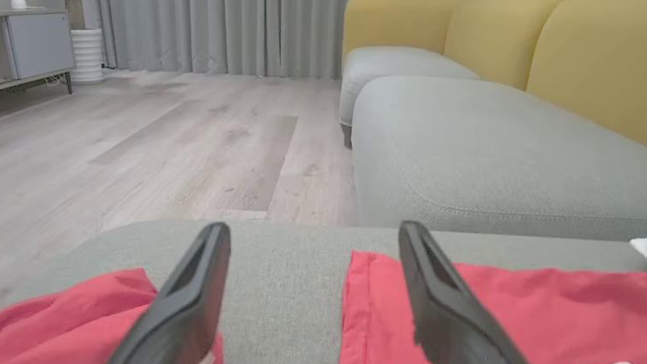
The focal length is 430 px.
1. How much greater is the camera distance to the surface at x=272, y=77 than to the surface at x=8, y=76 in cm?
About 149.8 cm
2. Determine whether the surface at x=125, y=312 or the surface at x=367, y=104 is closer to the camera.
The surface at x=125, y=312
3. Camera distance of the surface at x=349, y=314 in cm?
About 27.9 cm
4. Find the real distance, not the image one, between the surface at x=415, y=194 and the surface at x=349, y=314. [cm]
About 38.2 cm
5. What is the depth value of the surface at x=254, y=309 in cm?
About 29.7 cm
